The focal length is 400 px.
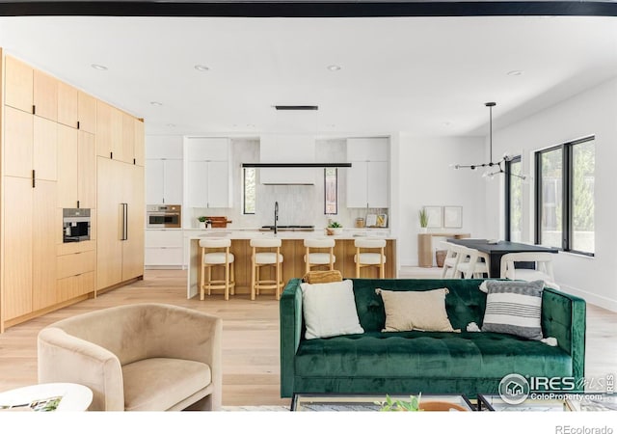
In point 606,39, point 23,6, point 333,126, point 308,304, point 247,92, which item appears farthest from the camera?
point 333,126

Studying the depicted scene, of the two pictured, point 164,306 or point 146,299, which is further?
point 146,299

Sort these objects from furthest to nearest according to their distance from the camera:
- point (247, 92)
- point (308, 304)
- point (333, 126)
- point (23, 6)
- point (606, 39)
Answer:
point (333, 126), point (247, 92), point (606, 39), point (308, 304), point (23, 6)

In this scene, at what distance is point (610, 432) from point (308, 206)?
8.08 m

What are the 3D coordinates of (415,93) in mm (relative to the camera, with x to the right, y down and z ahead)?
(1509, -1739, 5602)

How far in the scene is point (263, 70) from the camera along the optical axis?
15.4ft

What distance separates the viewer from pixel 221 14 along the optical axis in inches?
86.5

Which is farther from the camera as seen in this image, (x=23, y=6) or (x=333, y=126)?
(x=333, y=126)

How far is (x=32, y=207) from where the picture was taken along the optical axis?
14.8 feet

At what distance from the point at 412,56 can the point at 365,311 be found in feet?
9.23

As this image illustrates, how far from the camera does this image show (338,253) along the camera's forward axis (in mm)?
6039

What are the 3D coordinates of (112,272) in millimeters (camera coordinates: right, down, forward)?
(-3016, 852, 6133)

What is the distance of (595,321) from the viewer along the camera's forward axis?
4441mm

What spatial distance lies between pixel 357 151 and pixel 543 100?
3553mm

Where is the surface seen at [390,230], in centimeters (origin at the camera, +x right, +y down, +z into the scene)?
(168, 28, 811)

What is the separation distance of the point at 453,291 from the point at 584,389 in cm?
104

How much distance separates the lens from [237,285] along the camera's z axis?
19.7ft

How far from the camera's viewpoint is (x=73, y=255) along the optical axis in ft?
17.2

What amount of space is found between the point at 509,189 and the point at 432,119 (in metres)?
2.33

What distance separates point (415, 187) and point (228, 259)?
5013mm

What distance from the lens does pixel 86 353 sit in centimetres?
169

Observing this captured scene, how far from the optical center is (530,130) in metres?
6.91

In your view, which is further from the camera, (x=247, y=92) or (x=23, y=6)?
(x=247, y=92)
